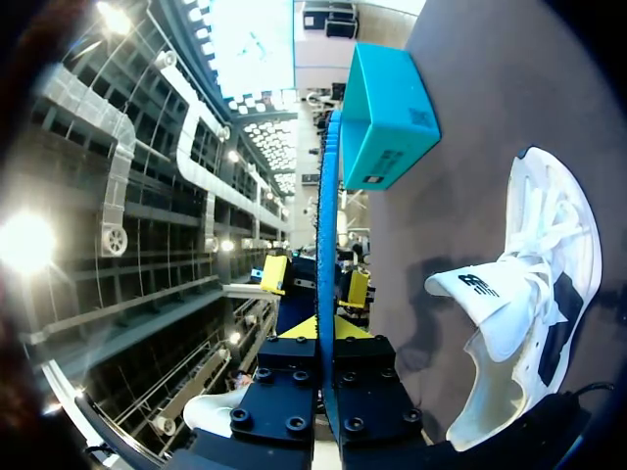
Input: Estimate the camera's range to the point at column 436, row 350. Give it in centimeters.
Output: 33.6
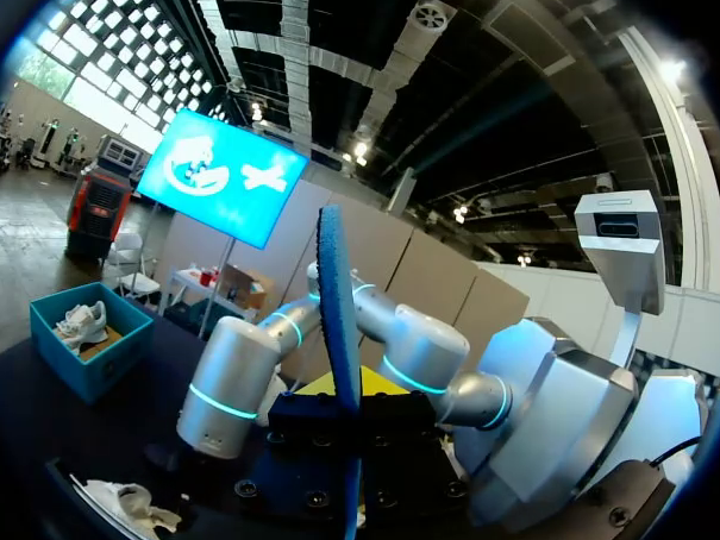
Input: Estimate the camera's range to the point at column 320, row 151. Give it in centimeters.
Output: 800.9
